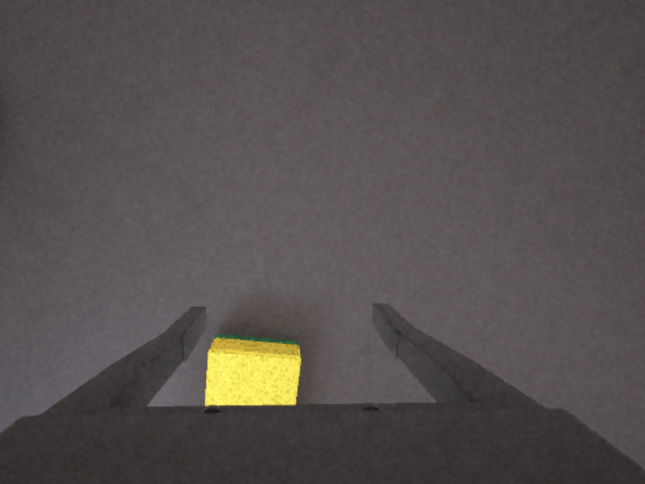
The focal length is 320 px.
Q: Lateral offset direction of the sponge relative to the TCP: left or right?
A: left
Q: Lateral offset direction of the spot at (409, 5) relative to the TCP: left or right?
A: right
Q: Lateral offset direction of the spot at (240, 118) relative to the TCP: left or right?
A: left
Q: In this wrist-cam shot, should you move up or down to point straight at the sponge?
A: down
